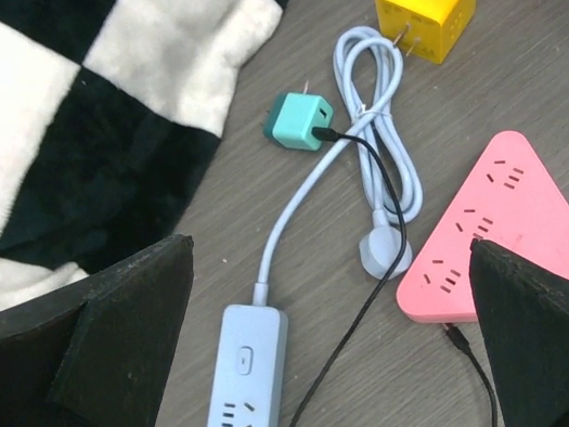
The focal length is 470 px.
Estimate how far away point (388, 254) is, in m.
0.318
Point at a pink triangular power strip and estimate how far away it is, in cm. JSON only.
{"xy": [508, 209], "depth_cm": 31.3}
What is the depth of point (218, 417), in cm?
31.6
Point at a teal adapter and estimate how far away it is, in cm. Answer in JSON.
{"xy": [301, 112], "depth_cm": 37.0}
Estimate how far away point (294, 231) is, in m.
0.377
